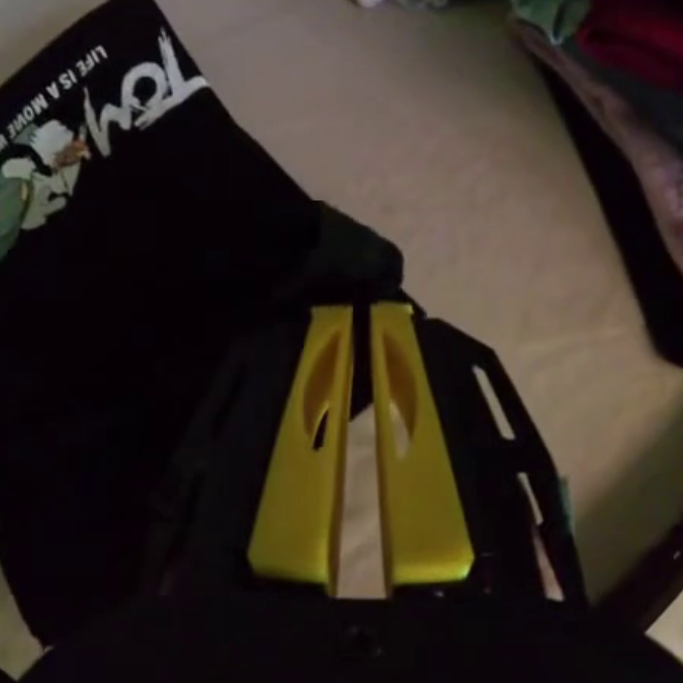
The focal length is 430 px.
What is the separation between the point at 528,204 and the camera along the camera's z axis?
279 millimetres

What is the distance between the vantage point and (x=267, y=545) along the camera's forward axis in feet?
0.210

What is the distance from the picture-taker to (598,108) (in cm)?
27.5

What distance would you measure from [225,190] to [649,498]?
1.134ft

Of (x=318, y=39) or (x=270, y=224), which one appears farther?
(x=318, y=39)

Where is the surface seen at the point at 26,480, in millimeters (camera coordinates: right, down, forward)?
(-199, 90, 227)

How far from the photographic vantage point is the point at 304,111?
30.8cm

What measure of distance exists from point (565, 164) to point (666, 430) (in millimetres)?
209

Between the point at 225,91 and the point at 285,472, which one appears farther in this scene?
the point at 225,91

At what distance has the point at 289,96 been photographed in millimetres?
314

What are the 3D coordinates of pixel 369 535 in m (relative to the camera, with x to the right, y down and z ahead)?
(0.014, 0.106, 0.224)

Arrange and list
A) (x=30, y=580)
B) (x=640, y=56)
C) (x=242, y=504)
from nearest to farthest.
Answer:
1. (x=242, y=504)
2. (x=640, y=56)
3. (x=30, y=580)

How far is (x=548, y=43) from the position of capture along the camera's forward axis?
28.8 cm

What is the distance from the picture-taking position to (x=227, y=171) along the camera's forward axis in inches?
11.20

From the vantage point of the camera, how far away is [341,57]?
327mm

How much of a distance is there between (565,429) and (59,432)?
30.9cm

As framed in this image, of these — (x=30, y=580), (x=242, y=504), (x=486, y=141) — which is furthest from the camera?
(x=486, y=141)

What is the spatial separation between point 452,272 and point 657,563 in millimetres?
222

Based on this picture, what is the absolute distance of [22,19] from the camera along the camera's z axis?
389 millimetres

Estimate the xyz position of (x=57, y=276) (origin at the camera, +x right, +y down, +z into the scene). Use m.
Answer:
(-0.199, -0.042, 0.264)

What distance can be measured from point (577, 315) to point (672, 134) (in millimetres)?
152

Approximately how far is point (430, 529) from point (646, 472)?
245 mm

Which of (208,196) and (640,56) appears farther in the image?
(208,196)
